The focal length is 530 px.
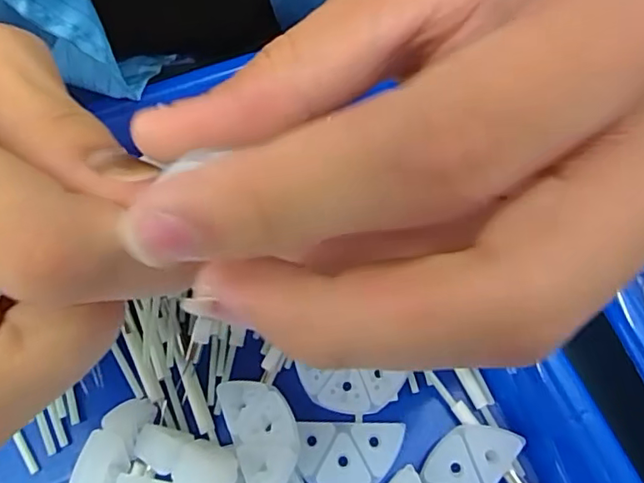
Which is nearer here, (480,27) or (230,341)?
(480,27)

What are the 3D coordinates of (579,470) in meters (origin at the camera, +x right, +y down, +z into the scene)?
(0.077, 0.068, 0.165)

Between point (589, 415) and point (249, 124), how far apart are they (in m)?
0.13

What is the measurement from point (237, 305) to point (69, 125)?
0.06m

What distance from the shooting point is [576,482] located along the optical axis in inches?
6.56

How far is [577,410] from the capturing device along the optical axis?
16.3 centimetres

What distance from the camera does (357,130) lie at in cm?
7.1

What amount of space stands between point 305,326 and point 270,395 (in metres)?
0.10

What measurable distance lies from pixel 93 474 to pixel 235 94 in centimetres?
12.7

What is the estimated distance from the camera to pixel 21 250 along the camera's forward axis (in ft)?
0.29

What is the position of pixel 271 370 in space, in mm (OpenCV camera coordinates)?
(-17, 44, 186)

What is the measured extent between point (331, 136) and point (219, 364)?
0.14 meters

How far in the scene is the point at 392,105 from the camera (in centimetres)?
7.1

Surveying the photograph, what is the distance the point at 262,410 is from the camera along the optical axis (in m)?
0.17

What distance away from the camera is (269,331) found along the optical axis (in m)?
0.09

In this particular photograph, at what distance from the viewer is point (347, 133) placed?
0.235 ft

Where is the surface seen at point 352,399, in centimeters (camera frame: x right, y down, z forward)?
(1.0, 5.1, 17.9)

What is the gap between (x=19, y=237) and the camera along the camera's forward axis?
3.44 inches

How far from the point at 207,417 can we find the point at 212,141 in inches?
4.54

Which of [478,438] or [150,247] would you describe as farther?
[478,438]
